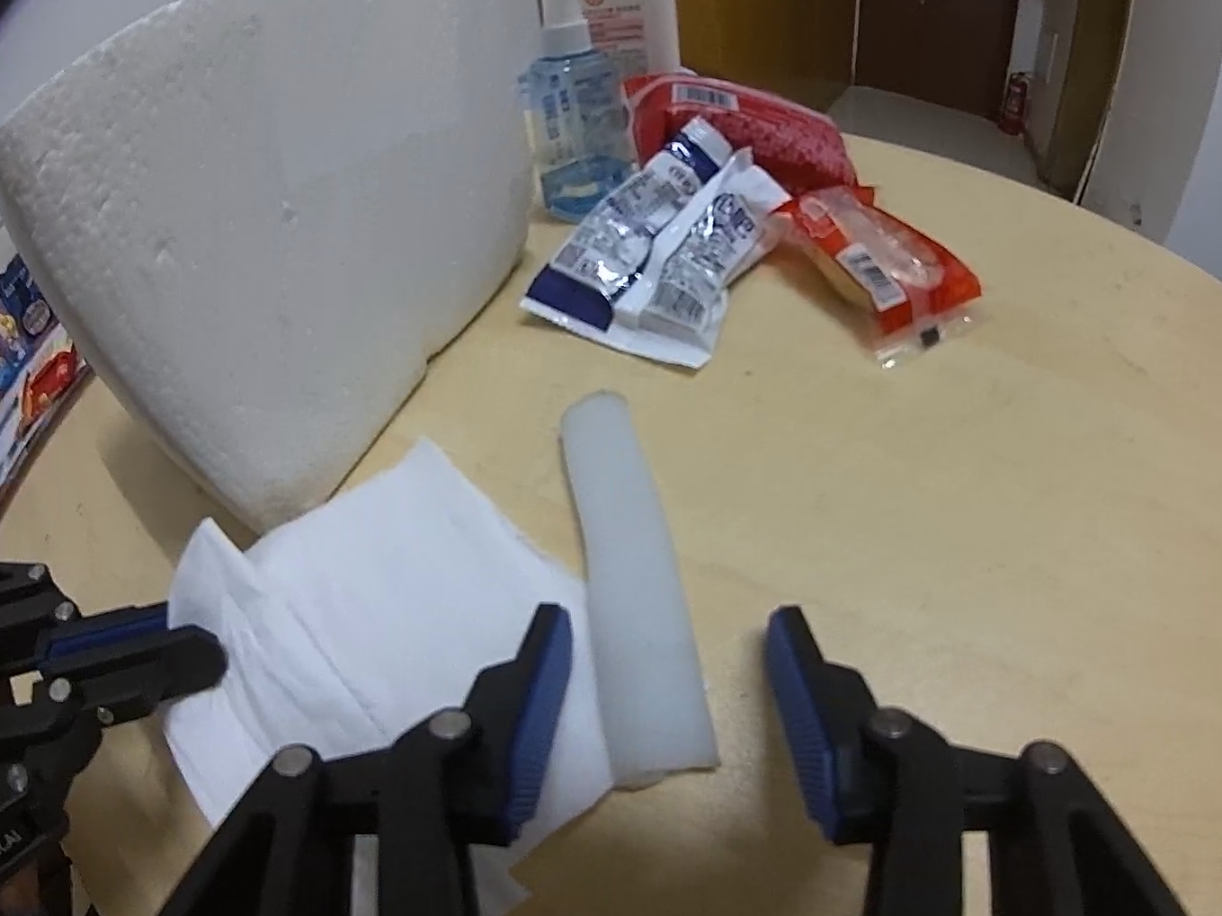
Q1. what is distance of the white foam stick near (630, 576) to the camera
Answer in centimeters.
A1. 13.6 centimeters

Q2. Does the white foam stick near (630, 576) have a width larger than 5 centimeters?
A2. no

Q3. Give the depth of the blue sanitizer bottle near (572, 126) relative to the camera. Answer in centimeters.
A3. 22.5 centimeters

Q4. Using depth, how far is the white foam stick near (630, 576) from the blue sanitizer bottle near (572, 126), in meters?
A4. 0.217 meters

